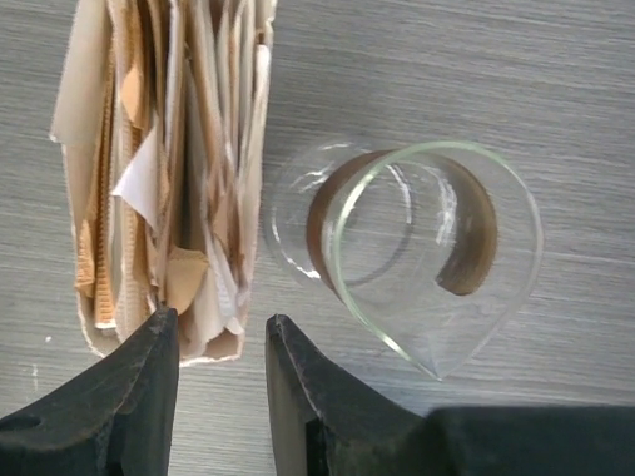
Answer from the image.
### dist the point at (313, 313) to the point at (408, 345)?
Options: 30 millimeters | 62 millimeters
62 millimeters

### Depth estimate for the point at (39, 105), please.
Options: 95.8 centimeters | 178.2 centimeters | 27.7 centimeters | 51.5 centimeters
27.7 centimeters

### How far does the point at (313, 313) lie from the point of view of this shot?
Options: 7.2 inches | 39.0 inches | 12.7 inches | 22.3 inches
12.7 inches

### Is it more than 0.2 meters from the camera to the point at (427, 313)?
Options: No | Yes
Yes

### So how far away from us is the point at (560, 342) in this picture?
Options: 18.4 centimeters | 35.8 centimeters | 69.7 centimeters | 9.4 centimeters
35.8 centimeters

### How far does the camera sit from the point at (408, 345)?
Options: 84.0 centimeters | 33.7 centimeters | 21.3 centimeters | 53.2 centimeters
33.7 centimeters

